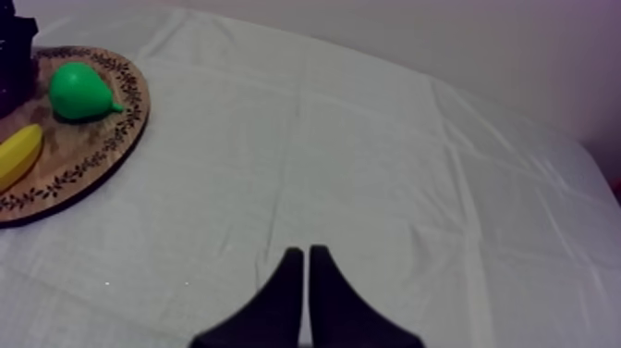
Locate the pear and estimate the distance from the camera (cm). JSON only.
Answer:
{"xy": [82, 92], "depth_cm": 31.9}

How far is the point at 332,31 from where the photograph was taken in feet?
1.957

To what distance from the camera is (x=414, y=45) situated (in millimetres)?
592

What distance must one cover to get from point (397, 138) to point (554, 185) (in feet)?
0.958

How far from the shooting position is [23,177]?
0.889 feet

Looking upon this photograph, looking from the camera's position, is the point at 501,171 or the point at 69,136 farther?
the point at 501,171

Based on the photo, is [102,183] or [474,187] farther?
[474,187]

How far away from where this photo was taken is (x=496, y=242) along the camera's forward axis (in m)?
0.372

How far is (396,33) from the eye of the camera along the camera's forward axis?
0.582 m

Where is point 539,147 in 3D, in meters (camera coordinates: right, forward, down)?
(0.400, 0.570, -0.051)

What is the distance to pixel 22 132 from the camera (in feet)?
0.891

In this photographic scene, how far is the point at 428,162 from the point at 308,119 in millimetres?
160

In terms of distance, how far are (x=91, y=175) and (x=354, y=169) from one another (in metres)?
0.276

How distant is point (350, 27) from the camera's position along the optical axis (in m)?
0.586

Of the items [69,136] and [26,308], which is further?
[69,136]

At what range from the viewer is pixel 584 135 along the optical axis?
0.648 meters

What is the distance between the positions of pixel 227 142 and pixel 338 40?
33.1 cm

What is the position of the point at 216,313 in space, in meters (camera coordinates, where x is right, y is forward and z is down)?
(-0.078, 0.248, 0.103)
